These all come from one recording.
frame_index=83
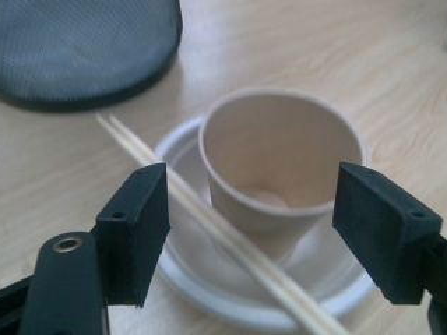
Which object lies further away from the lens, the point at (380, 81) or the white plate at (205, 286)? the point at (380, 81)
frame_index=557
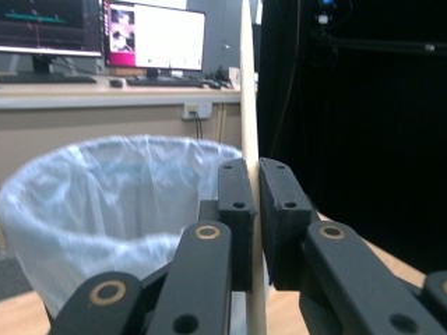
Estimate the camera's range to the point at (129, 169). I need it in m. 0.376 m
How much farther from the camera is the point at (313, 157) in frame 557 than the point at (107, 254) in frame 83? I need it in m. 1.731 m
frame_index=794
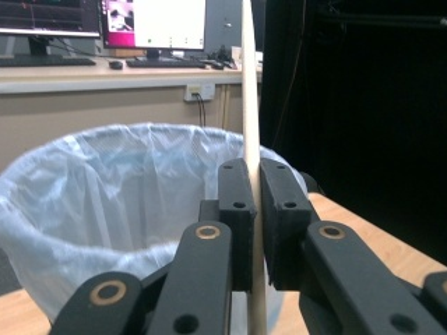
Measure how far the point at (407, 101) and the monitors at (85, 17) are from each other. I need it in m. 1.597 m
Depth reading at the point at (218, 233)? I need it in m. 0.071 m
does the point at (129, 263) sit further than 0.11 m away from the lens yep
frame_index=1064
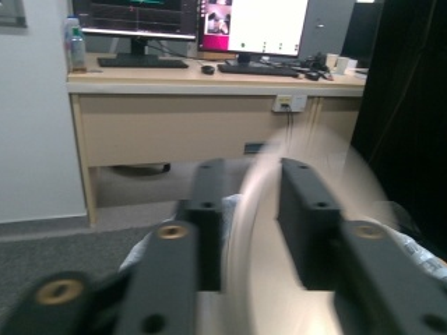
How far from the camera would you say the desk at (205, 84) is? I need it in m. 1.373 m
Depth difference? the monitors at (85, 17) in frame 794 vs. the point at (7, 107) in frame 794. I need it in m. 0.346 m
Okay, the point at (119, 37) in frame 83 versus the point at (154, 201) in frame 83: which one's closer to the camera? the point at (154, 201) in frame 83
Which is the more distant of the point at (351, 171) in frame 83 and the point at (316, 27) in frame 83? the point at (316, 27) in frame 83
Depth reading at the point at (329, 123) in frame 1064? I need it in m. 1.705 m
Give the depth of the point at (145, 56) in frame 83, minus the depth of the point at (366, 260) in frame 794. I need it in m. 0.191 m
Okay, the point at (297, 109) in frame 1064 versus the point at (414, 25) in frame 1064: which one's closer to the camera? the point at (414, 25) in frame 1064
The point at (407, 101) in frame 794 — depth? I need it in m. 1.252 m
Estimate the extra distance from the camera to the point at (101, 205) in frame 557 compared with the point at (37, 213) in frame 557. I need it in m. 0.092 m
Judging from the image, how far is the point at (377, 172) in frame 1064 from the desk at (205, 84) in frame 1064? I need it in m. 0.977 m
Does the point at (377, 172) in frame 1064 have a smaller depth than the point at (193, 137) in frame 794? nope
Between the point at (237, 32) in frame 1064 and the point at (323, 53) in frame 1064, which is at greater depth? the point at (323, 53) in frame 1064
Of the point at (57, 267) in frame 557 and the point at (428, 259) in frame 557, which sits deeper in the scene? the point at (428, 259) in frame 557
